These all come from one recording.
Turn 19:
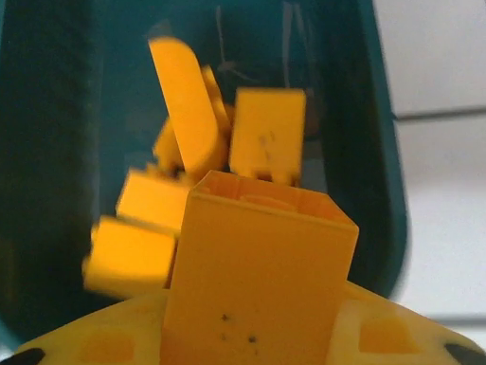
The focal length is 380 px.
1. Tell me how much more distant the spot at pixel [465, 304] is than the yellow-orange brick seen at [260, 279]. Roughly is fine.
Approx. 0.11 meters
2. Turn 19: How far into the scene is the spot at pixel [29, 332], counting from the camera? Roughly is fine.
Approx. 0.14 meters
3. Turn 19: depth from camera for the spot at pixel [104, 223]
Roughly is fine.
Approx. 0.17 meters
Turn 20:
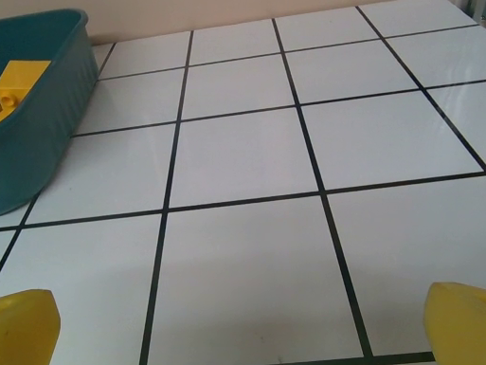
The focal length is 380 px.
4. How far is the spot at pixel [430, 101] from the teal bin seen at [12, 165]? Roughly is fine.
Approx. 0.30 meters
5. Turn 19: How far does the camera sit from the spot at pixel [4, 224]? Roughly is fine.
Approx. 0.16 meters
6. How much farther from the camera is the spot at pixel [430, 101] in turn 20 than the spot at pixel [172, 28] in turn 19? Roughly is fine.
0.07 meters
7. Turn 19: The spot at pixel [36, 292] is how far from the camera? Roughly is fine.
Approx. 0.16 meters
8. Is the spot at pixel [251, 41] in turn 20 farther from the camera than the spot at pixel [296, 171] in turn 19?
Yes
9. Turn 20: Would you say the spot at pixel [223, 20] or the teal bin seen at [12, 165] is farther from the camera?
The spot at pixel [223, 20]
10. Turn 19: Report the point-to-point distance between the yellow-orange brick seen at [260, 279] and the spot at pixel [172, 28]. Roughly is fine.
Approx. 0.19 meters
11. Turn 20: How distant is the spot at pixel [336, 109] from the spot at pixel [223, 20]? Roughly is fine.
Approx. 0.23 meters
